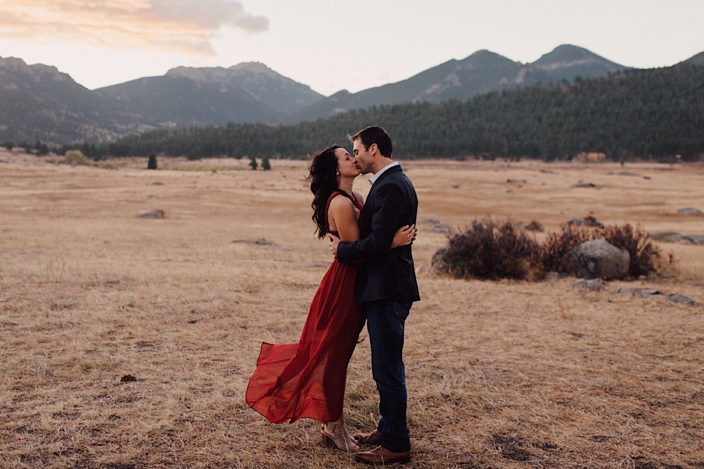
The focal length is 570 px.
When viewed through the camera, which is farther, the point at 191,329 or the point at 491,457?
the point at 191,329

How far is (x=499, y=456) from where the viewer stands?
14.8ft

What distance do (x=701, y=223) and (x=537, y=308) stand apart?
23476mm

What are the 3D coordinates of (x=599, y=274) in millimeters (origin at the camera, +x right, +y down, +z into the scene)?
(5839, 951, 13398)

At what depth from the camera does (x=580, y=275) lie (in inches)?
535

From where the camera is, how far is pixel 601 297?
10992 mm

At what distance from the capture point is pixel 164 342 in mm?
7445

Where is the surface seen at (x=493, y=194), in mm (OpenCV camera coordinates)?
(11237, -3175, 45188)

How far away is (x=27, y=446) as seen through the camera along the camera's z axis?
14.6 feet

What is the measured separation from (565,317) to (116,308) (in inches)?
284

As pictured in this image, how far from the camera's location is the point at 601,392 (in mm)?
6023

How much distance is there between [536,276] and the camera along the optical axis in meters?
13.6

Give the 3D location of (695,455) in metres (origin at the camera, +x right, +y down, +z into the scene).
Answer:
(2.76, 1.77, 4.57)

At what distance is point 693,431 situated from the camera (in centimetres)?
505

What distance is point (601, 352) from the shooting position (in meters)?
7.52

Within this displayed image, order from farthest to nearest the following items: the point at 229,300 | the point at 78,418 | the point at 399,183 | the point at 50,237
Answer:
the point at 50,237 > the point at 229,300 > the point at 78,418 > the point at 399,183

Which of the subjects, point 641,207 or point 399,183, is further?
point 641,207

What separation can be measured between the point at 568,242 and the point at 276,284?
7652 millimetres

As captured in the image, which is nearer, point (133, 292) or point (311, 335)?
point (311, 335)

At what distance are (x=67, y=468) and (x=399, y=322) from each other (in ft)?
8.69

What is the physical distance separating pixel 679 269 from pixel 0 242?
1883 cm

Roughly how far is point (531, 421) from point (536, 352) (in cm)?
236

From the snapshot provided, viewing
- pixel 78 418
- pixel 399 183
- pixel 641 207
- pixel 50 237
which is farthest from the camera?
pixel 641 207
